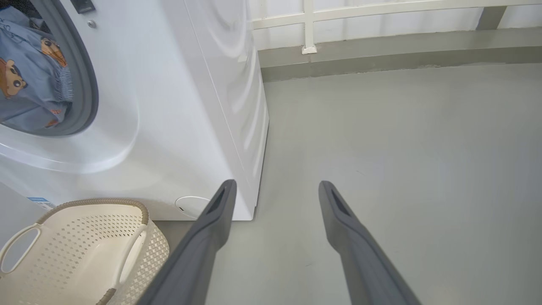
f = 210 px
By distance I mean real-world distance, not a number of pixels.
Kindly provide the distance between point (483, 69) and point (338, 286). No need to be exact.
100 cm.

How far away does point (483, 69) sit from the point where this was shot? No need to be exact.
78 cm.

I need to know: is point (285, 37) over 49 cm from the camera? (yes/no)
Yes.

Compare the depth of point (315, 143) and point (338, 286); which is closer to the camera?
Point (338, 286).

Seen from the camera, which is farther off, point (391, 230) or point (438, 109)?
Point (438, 109).

